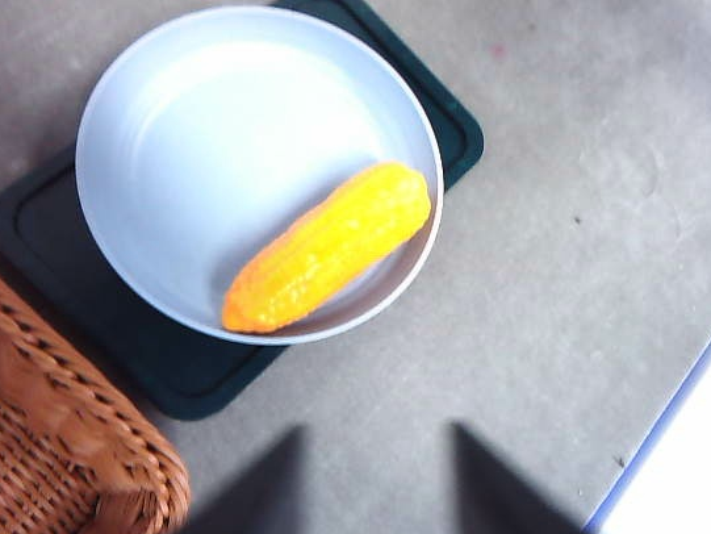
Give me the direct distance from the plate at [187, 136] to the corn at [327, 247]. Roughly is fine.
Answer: about 12 cm
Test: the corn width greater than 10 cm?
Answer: no
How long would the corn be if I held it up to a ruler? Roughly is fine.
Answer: about 14 cm
